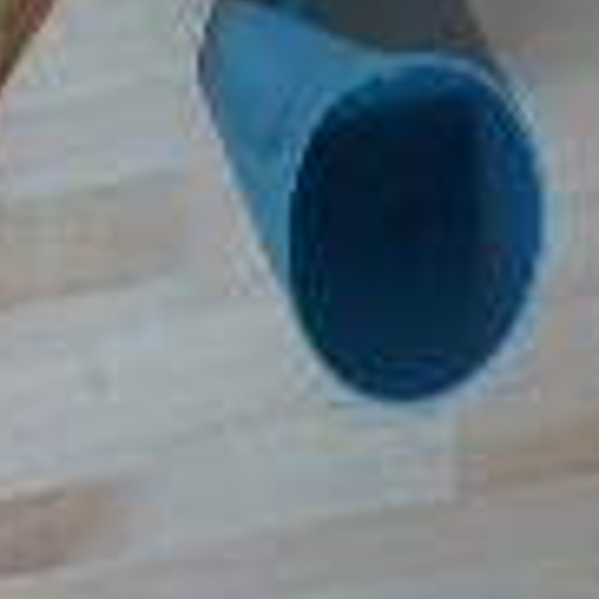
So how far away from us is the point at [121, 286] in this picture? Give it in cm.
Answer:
About 35.5 centimetres.
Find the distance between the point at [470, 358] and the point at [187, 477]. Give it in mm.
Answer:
About 178 millimetres.
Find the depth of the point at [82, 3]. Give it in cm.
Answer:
About 31.4 centimetres.
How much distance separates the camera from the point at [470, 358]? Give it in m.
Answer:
About 0.258 metres.
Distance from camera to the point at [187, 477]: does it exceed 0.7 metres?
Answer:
No.
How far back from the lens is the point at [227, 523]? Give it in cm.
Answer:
About 40.1 centimetres.
